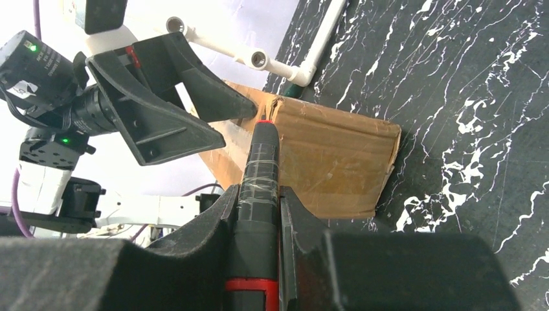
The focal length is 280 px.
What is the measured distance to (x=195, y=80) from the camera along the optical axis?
290 mm

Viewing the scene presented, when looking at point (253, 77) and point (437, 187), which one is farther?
point (253, 77)

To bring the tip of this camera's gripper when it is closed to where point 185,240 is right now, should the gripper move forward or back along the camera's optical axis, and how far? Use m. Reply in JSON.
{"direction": "back", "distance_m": 0.073}

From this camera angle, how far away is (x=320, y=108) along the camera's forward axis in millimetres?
284

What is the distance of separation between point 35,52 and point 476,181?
0.450m

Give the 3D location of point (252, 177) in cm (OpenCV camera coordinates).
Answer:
(-1.0, 0.9, 12.8)

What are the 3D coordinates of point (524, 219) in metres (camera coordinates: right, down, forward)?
(0.233, 0.057, 0.259)

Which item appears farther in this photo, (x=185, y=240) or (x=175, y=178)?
(x=175, y=178)

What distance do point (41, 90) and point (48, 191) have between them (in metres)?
0.234

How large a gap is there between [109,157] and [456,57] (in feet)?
2.770

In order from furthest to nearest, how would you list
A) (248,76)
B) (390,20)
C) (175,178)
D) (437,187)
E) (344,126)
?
(175,178)
(248,76)
(390,20)
(437,187)
(344,126)

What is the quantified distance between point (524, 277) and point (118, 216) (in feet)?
2.014

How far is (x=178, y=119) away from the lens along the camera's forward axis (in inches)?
9.33

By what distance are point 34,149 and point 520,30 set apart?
0.552 metres

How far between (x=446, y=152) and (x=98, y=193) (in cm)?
58.6

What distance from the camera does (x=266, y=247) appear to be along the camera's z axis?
0.317 feet

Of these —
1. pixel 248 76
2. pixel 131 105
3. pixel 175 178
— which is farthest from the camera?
pixel 175 178

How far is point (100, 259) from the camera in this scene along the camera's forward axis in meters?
0.033

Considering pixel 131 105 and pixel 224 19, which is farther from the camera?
pixel 224 19

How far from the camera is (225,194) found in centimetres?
12.8

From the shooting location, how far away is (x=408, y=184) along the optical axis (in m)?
0.365

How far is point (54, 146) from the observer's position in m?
0.315

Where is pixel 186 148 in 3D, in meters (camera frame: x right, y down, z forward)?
(-0.079, -0.009, 0.249)

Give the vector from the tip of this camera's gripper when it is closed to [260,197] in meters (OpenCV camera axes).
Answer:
(0.002, -0.001, -0.034)

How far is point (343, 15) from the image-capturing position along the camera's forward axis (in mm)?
561

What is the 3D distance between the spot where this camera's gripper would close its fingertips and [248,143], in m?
0.144

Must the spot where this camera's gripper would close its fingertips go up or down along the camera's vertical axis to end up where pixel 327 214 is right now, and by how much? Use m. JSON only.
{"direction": "down", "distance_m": 0.050}
